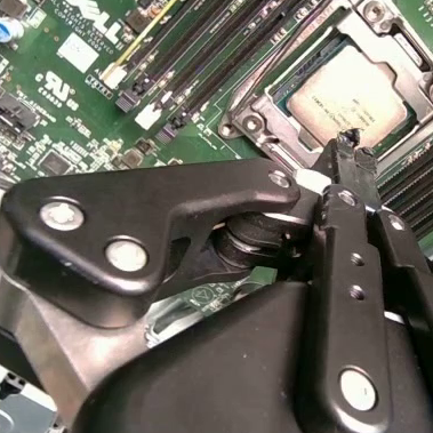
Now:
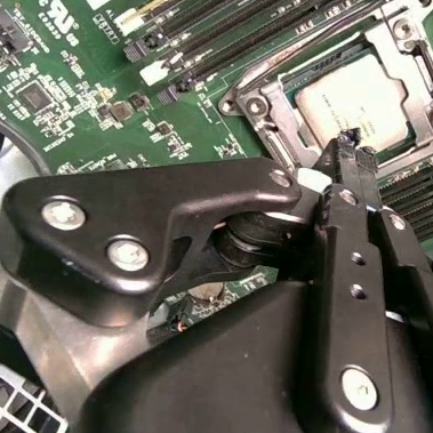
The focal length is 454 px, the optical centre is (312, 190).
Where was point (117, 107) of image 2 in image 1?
[127, 156]
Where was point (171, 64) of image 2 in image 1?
[163, 104]
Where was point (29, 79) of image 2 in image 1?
[45, 150]
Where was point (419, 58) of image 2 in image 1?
[399, 36]
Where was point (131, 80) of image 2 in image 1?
[133, 128]
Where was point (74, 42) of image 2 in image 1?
[75, 106]
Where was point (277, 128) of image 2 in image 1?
[277, 139]
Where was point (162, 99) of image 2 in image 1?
[161, 139]
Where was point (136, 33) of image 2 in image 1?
[126, 84]
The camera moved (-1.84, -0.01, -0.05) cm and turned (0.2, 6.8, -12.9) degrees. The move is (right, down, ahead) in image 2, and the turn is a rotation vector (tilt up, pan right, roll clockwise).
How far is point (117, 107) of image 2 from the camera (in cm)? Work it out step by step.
Same point in image 1: (127, 156)
Lens distortion: small
Corrected for the turn = (127, 156) rotated by (-0.2, -6.8, 12.9) degrees = (74, 107)
Disparity in x = 74 - 117 = -43 px
Pixels from centre = 74 - 312 = -238 px
Depth = (focal length · move right - pixels from centre · move ahead) / disparity = (454 · (-1.84) - (-238) · (-0.05)) / (-43) = (-835.36 - 11.9) / (-43) = -847.26 / (-43) = 19.7 cm
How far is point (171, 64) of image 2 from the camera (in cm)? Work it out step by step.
Same point in image 1: (163, 104)
Lens distortion: small
Corrected for the turn = (163, 104) rotated by (-0.2, -6.8, 12.9) degrees = (126, 63)
Disparity in x = 126 - 171 = -45 px
Pixels from centre = 126 - 312 = -186 px
Depth = (focal length · move right - pixels from centre · move ahead) / disparity = (454 · (-1.84) - (-186) · (-0.05)) / (-45) = (-835.36 - 9.3) / (-45) = -844.66 / (-45) = 18.8 cm
